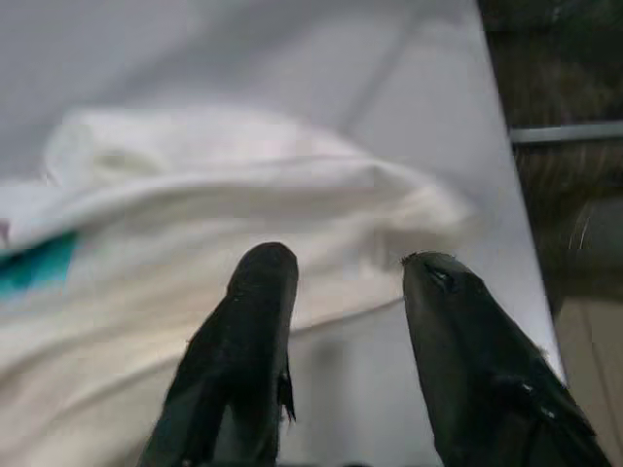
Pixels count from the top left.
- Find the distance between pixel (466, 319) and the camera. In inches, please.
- about 2.7 in
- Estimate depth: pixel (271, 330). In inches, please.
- about 2.6 in
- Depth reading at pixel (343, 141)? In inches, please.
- about 7.2 in
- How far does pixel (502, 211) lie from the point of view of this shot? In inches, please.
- about 6.3 in
